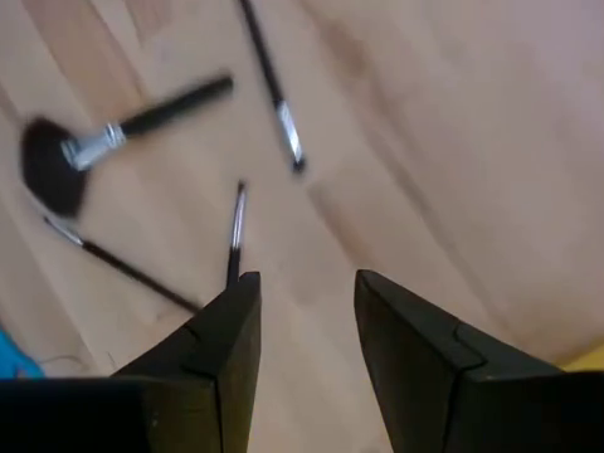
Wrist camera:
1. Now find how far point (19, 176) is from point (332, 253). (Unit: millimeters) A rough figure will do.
221 millimeters.
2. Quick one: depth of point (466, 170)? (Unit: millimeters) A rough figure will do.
209 millimeters.
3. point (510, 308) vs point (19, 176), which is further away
Point (19, 176).
